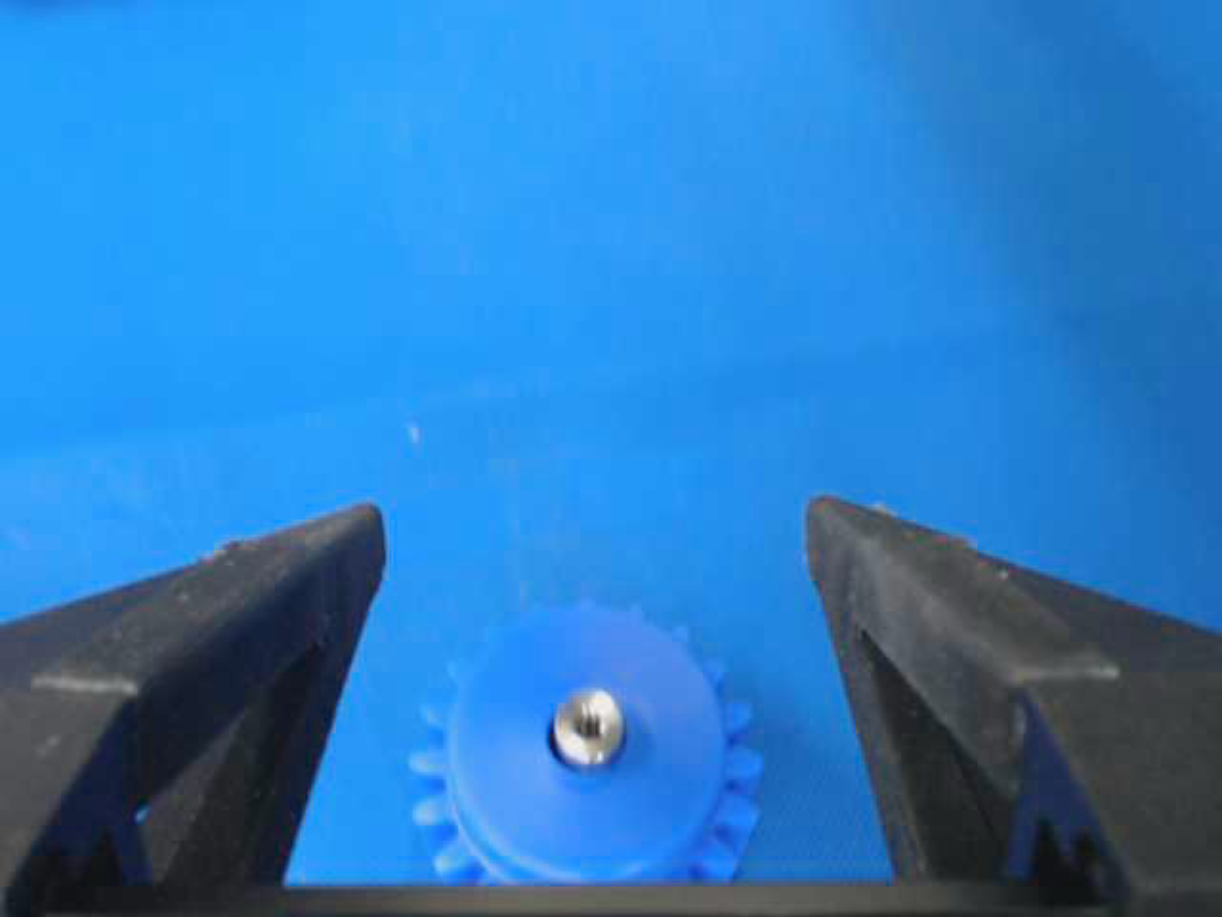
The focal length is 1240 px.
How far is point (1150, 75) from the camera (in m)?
0.349
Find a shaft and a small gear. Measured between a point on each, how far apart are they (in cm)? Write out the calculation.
Shaft: pixel (589, 723), depth: about 20.4 cm
Small gear: pixel (587, 774), depth: about 20.1 cm
Difference across the image: about 0.8 cm
Depth difference = 20.4 - 20.1 = 0.3 cm
Total distance = sqrt(difference across the image^2 + depth difference^2) = sqrt(0.8^2 + 0.3^2) = 0.9 cm
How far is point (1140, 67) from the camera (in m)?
0.351
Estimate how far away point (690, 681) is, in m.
0.210
